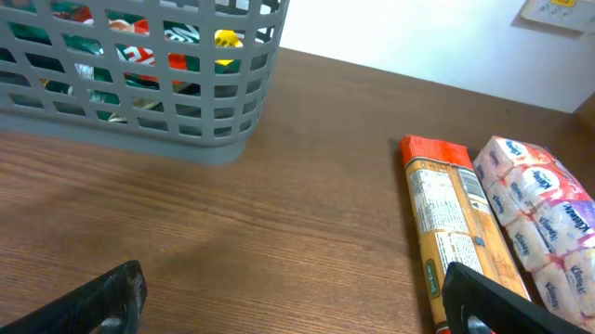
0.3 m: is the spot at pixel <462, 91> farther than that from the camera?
Yes.
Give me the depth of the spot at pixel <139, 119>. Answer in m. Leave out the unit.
0.269
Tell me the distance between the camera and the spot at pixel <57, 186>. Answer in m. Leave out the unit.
0.269
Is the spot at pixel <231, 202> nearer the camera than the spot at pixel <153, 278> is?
No.
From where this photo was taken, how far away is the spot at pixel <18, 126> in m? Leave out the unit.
0.298
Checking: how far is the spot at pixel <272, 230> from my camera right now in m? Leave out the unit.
0.276
